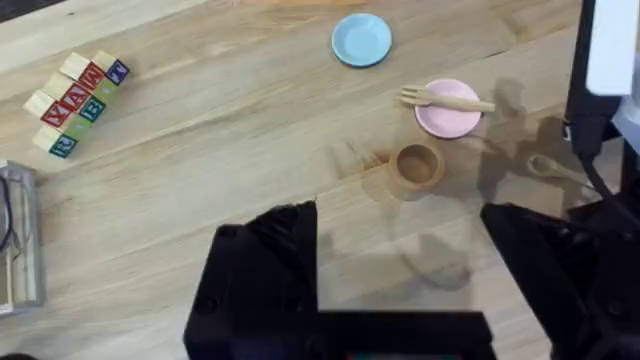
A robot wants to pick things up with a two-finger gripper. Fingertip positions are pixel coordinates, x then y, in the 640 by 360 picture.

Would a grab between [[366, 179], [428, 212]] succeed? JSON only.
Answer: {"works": false, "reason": "slips"}

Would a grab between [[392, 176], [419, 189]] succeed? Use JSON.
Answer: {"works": false, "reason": "too_narrow"}

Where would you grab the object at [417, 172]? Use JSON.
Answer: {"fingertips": [[382, 155], [441, 191]]}

